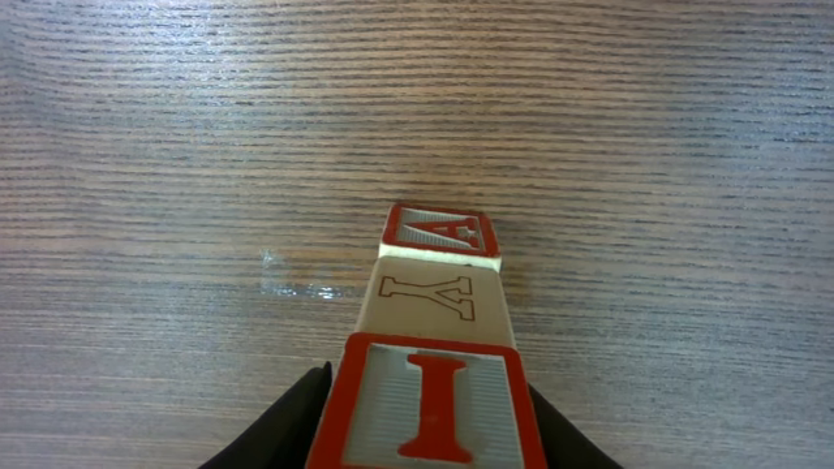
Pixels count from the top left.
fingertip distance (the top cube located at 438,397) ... 30 mm
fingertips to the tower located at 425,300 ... Right: 3 mm, up: 22 mm, forward: 2 mm
